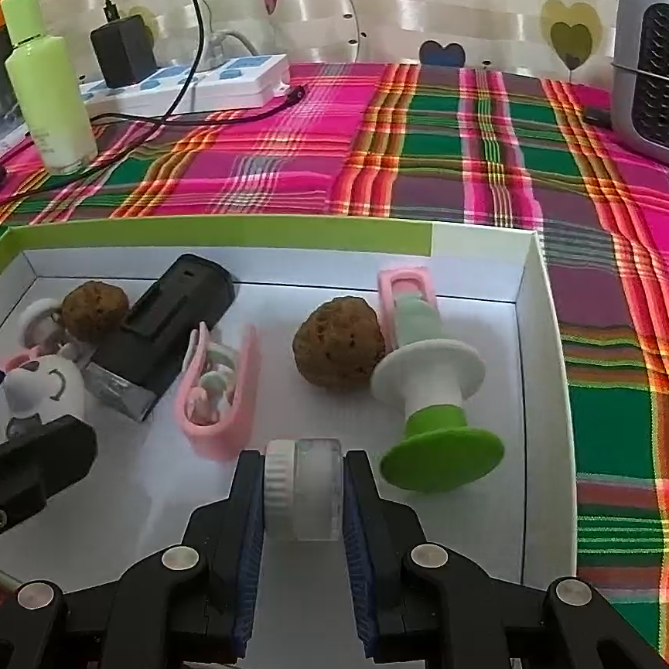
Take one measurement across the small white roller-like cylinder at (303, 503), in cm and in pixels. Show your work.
Physical size ≈ 2.7 cm
Edges: (303, 438), (303, 542)
Size in pixels = 542 − 438 = 104 px
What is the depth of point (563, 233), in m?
0.200
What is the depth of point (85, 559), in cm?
13.0
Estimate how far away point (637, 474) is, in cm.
12.1
